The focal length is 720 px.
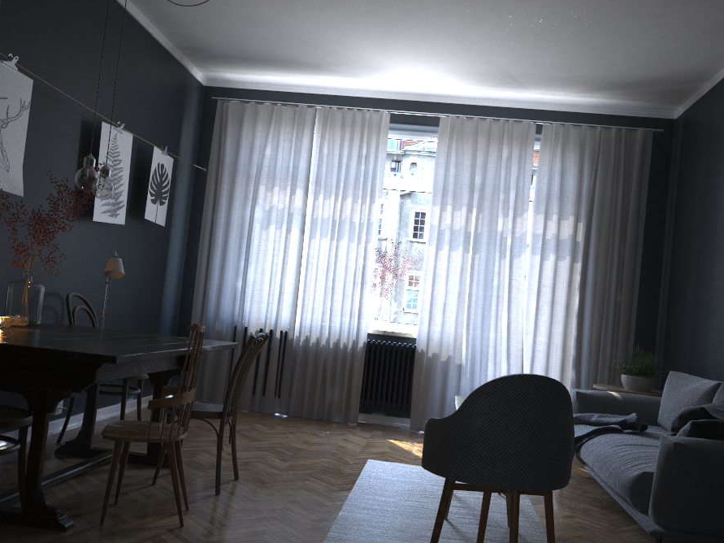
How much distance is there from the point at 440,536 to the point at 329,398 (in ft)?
10.2

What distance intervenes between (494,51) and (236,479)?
3.53 meters

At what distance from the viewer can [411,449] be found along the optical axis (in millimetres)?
5365

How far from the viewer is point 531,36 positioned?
5.00 m

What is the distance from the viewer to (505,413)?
2764 millimetres

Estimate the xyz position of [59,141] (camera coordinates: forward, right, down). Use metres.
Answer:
(4.48, -1.86, -0.80)

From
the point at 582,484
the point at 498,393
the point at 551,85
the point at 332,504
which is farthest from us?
the point at 551,85

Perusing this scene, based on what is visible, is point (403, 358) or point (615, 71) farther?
point (403, 358)

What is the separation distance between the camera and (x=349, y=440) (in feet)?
17.9

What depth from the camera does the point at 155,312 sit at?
244 inches

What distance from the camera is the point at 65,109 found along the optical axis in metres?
4.51

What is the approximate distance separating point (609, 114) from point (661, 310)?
179 cm

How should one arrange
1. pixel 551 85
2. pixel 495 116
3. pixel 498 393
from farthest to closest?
pixel 495 116
pixel 551 85
pixel 498 393

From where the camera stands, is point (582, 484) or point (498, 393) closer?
point (498, 393)

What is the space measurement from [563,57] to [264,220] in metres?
2.86

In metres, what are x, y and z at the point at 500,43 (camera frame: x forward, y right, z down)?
(5.18, 1.00, -1.64)

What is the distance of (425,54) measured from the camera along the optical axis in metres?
5.57

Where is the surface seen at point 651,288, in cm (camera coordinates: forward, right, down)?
(624, 252, 15)

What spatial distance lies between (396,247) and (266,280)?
1.24 m

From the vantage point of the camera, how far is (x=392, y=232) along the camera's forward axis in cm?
675

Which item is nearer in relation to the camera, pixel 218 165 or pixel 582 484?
pixel 582 484

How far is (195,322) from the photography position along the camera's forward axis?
21.3 feet

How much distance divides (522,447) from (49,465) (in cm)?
255
